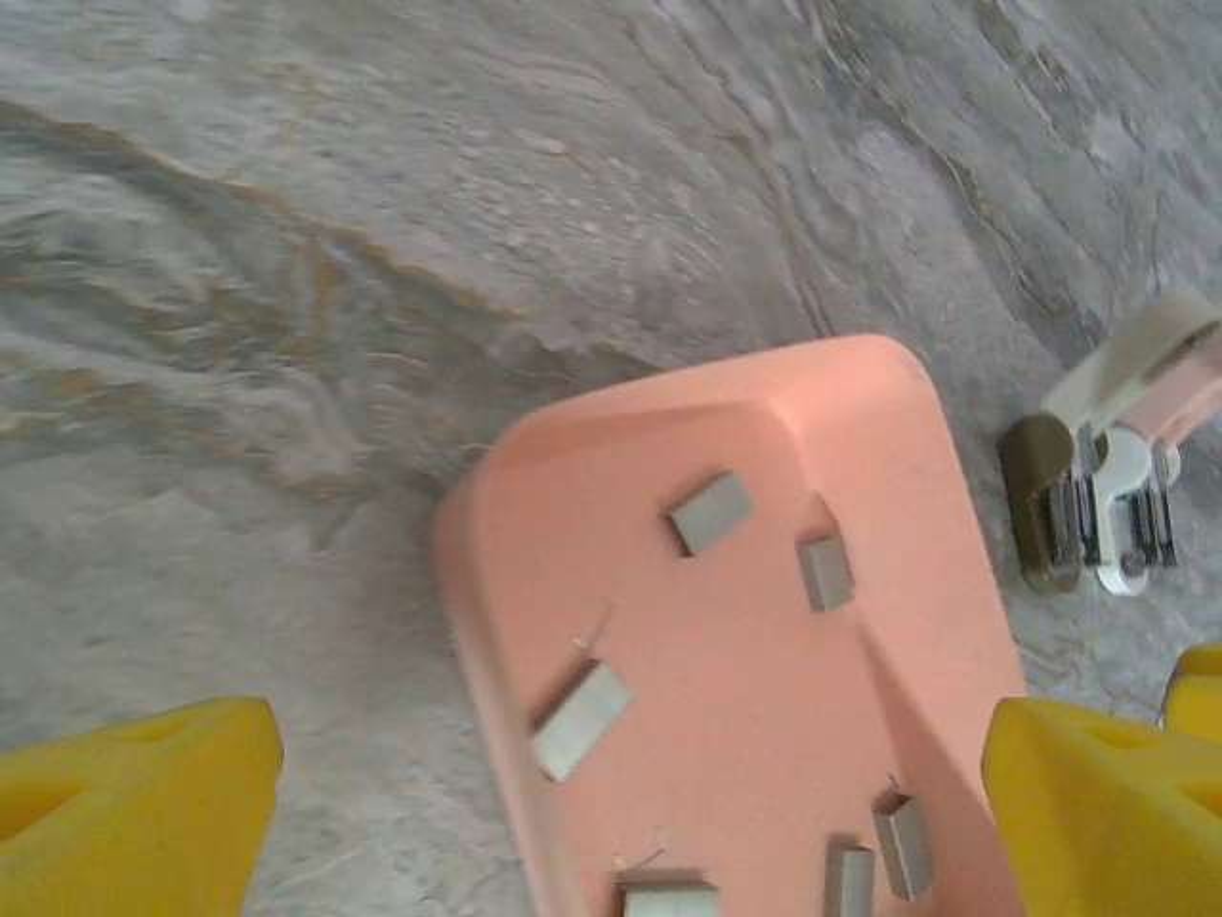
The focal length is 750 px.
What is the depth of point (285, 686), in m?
0.14
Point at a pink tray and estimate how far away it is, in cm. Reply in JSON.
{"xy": [778, 715], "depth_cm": 20.1}
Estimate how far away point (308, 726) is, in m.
0.14
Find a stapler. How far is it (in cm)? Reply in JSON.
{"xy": [1093, 459], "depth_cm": 26.8}
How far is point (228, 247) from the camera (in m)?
0.15
